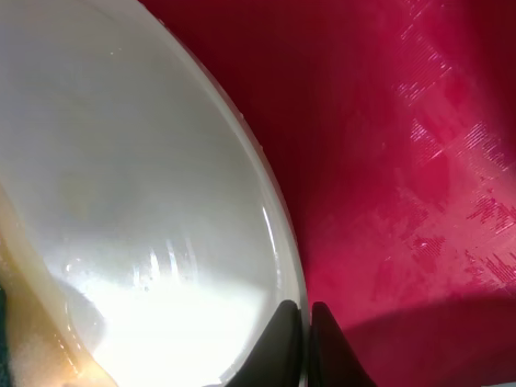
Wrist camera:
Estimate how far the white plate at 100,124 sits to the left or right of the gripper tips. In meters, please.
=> 0.059m to the left.
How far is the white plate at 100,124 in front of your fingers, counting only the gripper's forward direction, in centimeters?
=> 2.9cm.
